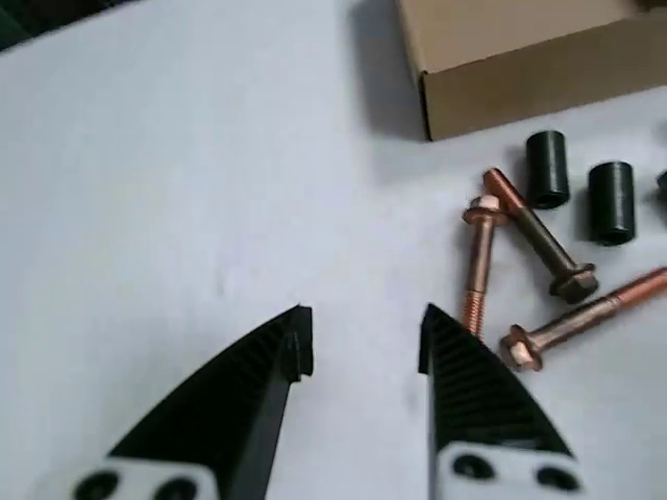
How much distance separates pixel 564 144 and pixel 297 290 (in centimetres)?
13.7

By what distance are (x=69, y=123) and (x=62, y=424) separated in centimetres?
20.1

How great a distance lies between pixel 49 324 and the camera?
25.9 centimetres

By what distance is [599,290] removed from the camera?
19.3cm

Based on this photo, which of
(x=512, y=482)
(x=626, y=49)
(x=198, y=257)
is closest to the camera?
(x=512, y=482)

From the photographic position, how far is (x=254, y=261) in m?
0.240

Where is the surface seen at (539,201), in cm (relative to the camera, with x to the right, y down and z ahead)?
(9.1, -2.1, 20.9)

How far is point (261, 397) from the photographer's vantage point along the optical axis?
96mm

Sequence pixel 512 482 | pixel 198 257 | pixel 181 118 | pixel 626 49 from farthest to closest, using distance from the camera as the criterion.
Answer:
pixel 181 118 → pixel 198 257 → pixel 626 49 → pixel 512 482

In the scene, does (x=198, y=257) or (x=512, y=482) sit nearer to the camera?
(x=512, y=482)

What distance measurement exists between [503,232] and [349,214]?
73 mm

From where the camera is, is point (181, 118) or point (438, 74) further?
point (181, 118)

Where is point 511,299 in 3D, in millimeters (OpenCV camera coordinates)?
(76, 21, 200)

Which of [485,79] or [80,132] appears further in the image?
[80,132]

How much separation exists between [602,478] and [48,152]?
0.356 metres

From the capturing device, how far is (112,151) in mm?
301

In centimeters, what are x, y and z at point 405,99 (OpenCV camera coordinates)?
(4.0, -8.2, 25.6)

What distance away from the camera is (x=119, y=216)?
277 mm

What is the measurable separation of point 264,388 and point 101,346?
181mm

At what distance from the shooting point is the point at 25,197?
12.00 inches

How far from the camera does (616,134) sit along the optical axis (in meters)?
0.216

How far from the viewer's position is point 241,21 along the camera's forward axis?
0.321 m

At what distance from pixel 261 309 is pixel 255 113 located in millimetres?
123
